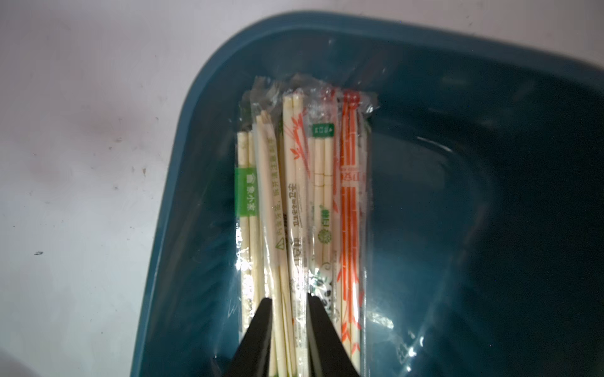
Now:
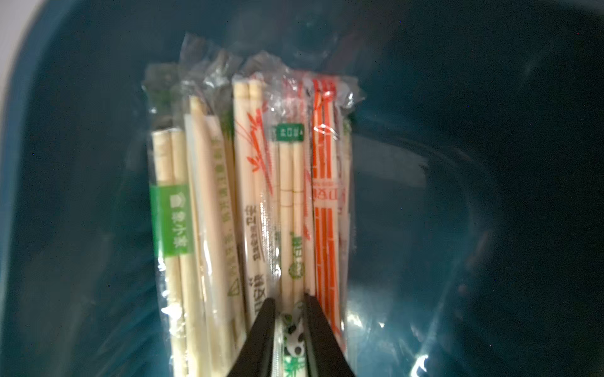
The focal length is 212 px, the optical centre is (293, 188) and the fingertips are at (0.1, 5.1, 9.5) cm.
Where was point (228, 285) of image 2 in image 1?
[276, 241]
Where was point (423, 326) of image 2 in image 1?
[432, 288]
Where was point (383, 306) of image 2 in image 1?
[399, 269]
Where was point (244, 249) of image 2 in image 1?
[288, 216]
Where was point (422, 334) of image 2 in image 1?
[430, 296]
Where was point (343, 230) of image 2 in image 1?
[363, 205]
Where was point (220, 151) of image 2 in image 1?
[273, 147]
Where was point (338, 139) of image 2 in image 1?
[360, 136]
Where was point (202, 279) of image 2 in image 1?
[262, 233]
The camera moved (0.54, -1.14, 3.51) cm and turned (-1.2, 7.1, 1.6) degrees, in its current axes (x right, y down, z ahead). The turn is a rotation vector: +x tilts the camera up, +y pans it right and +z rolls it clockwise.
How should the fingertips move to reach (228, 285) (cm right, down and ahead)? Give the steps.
Same point in image 1: (276, 241)
Lens distortion: small
Corrected for the turn = (276, 241) rotated by (1.2, -7.1, -1.6) degrees = (251, 238)
Shift in y = 238 - 285 = -47 px
Pixels from centre = 238 - 188 = 50 px
Depth = (focal length * move down - pixels from centre * move ahead) / shift = (212 * (-1.14) - 50 * 3.51) / (-47) = (-241.68 - 175.5) / (-47) = -417.18 / (-47) = 8.9 cm
Right of the camera ≈ -2.7 cm
Down from the camera ≈ 3.8 cm
Offset = (right, down, depth) - fingertips = (-2.7, 3.8, 8.9) - (0.1, 5.1, 9.5) = (-2.8, -1.3, -0.6) cm
Is that point where the fingertips would close? maybe
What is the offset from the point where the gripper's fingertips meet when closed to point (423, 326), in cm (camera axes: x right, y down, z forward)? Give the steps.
Same point in image 1: (432, 288)
Lens distortion: small
Corrected for the turn = (432, 288) rotated by (1.2, -7.1, -1.6) degrees = (398, 273)
Shift in y = 273 - 326 = -53 px
Pixels from centre = 273 - 188 = 85 px
Depth = (focal length * move down - pixels from centre * move ahead) / shift = (212 * (-1.14) - 85 * 3.51) / (-53) = (-241.68 - 298.35) / (-53) = -540.03 / (-53) = 10.2 cm
Right of the camera ≈ 6.3 cm
Down from the camera ≈ 6.2 cm
Offset = (right, down, depth) - fingertips = (6.3, 6.2, 10.2) - (0.1, 5.1, 9.5) = (6.2, 1.1, 0.7) cm
Is that point where the fingertips would close? no
